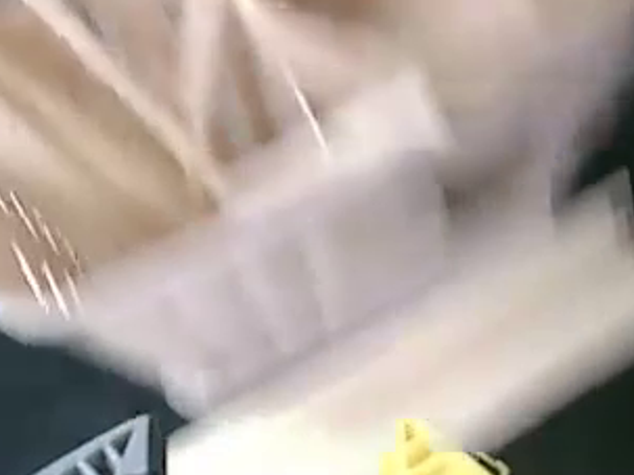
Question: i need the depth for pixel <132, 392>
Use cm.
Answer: 32.3 centimeters

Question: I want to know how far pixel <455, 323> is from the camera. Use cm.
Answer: 32.0 centimeters

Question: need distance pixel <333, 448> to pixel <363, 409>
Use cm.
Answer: 1.6 centimeters

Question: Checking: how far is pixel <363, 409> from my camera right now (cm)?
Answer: 31.5 centimeters

